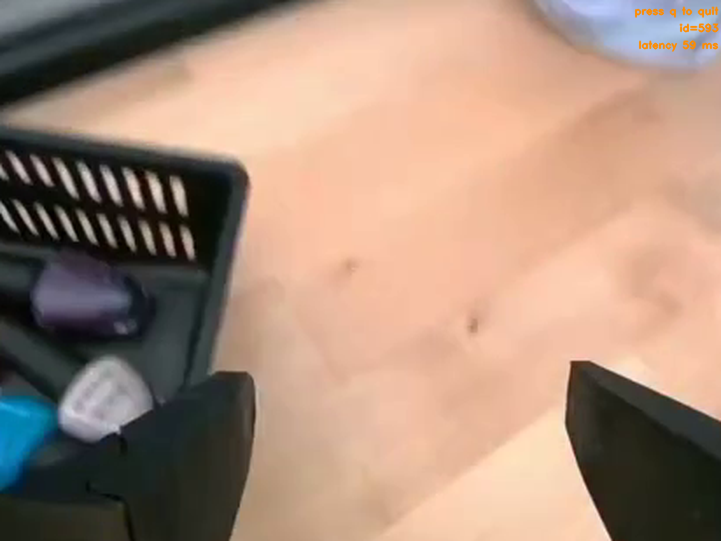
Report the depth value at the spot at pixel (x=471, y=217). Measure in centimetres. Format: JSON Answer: {"estimate_cm": 22.8}
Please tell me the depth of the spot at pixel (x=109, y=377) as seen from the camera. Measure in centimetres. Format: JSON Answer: {"estimate_cm": 16.9}
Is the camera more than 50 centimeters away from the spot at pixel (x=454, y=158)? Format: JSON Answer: {"estimate": false}
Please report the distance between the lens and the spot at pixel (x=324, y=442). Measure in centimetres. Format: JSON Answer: {"estimate_cm": 18.6}
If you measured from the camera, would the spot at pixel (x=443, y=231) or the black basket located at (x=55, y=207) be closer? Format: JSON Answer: {"estimate": "black basket located at (x=55, y=207)"}
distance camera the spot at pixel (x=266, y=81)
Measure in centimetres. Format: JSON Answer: {"estimate_cm": 24.2}
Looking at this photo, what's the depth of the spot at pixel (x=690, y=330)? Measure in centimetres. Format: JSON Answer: {"estimate_cm": 22.1}
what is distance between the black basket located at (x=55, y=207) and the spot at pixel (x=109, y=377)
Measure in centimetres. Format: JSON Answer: {"estimate_cm": 5.7}
